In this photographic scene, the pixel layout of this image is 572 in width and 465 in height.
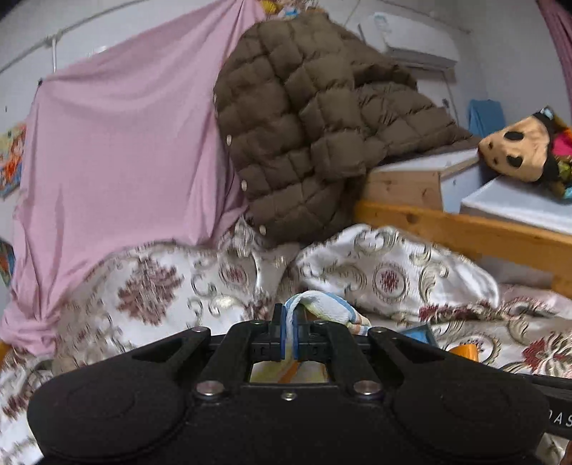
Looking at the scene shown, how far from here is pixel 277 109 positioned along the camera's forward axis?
0.603 meters

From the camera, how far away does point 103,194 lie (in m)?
0.759

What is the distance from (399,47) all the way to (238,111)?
3.585 feet

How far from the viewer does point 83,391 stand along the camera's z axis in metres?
0.045

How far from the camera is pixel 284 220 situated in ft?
2.266

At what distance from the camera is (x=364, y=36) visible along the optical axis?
3.595 feet

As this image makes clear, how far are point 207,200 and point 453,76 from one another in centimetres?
206.1

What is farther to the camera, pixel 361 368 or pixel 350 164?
pixel 350 164

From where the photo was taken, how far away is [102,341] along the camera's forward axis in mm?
441

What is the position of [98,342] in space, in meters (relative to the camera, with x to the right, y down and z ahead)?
(-0.410, 0.203, 0.440)

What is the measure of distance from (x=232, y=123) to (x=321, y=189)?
326 mm

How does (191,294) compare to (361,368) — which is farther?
(191,294)

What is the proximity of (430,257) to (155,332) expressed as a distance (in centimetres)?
53.5

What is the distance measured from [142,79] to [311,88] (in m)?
0.705

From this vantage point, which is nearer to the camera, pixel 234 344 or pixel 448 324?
pixel 234 344

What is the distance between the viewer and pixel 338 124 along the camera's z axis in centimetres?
52.0

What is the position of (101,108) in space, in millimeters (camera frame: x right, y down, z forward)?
(-690, -509, 702)

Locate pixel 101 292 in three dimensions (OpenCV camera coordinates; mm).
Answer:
(-472, 113, 544)

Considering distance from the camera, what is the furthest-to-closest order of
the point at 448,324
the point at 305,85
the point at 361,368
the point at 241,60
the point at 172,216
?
1. the point at 172,216
2. the point at 241,60
3. the point at 305,85
4. the point at 448,324
5. the point at 361,368

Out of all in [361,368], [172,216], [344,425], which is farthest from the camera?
[172,216]

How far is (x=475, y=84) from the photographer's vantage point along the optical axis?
1.631 m

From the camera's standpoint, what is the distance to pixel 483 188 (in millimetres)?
408

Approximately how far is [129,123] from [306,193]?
700 millimetres
